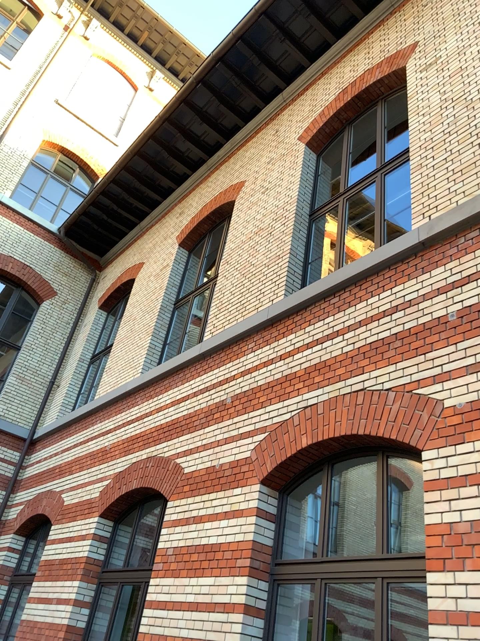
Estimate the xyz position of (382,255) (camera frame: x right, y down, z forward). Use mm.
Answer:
(1335, -545, 4945)

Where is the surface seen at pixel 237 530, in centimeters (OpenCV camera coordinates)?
(-1, 197, 483)

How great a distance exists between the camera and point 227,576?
15.8 feet

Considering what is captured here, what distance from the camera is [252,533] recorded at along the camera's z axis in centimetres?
464

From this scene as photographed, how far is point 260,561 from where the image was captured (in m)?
4.52

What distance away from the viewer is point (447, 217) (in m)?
4.47

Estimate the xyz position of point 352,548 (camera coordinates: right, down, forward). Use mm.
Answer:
(900, 1857, 4215)

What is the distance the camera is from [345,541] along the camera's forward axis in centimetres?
430

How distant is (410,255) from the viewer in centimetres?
483

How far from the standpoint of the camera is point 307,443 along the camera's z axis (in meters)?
4.66

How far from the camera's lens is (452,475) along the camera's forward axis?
11.2 feet

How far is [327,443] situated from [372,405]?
0.55 m

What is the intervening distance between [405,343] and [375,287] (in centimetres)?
75

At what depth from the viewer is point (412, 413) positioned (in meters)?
3.95

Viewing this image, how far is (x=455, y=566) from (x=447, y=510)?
330 millimetres
